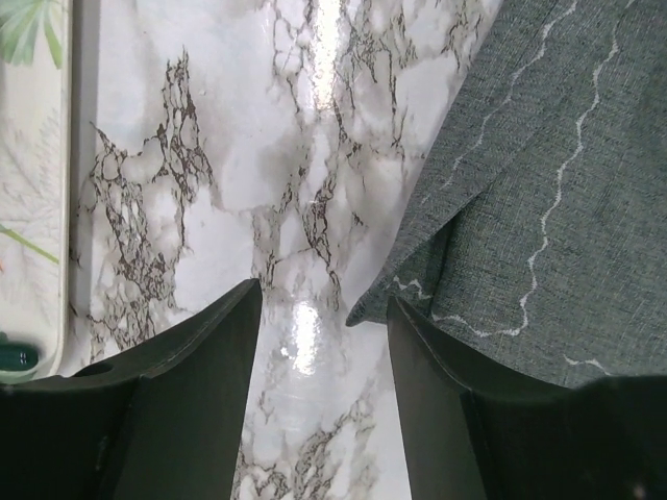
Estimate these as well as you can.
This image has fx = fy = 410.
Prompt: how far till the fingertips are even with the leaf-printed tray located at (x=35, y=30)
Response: 0.12 m

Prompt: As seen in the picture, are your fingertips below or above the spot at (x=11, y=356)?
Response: above

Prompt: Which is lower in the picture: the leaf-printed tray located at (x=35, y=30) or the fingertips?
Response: the fingertips

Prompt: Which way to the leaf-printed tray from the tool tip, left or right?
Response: left

